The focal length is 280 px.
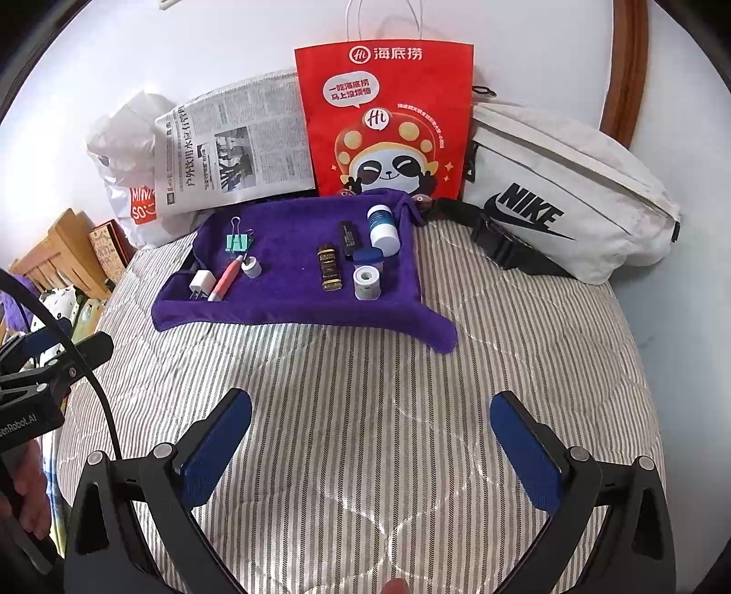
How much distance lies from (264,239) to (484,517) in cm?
45.6

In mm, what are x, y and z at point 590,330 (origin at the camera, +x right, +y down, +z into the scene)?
(284, 26, 284)

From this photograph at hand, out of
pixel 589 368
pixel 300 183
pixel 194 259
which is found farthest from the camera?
pixel 300 183

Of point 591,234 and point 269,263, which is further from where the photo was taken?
point 269,263

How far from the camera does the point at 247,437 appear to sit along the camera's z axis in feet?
0.788

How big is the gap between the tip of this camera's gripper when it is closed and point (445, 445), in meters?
0.147

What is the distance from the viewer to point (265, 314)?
0.295m

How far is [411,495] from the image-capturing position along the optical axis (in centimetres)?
20.3

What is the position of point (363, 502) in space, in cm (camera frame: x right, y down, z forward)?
(-0.7, 16.6, 20.1)

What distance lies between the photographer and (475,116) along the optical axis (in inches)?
11.76

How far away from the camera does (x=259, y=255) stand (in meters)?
0.387

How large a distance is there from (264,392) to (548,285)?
0.380m

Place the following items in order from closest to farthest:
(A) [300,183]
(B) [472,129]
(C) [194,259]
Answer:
1. (B) [472,129]
2. (C) [194,259]
3. (A) [300,183]

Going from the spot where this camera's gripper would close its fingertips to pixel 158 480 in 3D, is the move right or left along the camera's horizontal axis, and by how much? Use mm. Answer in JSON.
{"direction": "left", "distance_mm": 58}

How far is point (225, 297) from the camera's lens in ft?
1.128

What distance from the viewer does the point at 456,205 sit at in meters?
0.398

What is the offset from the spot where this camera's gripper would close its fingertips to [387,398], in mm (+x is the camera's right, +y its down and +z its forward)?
(14, 48, 132)

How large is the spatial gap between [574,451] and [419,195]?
0.415m

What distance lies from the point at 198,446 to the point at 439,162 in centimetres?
42.1

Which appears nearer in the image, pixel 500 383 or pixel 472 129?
pixel 500 383

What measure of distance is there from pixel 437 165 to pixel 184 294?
0.413m

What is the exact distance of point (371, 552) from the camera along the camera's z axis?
173 millimetres

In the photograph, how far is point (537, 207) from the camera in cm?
31.1

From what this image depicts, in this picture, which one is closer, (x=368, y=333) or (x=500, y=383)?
(x=500, y=383)

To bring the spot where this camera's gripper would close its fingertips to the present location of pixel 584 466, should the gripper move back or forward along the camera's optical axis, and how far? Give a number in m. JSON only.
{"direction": "back", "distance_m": 0.076}

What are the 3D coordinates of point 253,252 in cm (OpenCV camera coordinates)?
(-17.7, -8.6, 39.2)

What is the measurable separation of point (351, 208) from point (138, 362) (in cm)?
39.7
